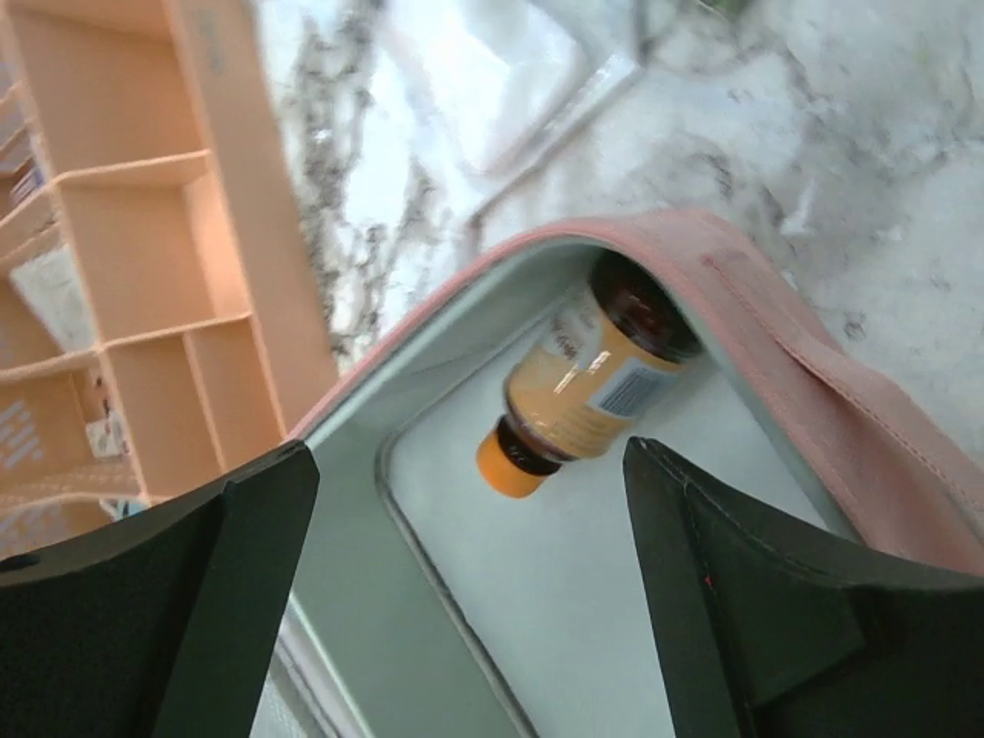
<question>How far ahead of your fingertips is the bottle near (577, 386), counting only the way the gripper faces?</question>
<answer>3.7 centimetres</answer>
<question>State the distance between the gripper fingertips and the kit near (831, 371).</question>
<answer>8.7 centimetres</answer>
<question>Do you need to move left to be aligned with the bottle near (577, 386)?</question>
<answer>no</answer>
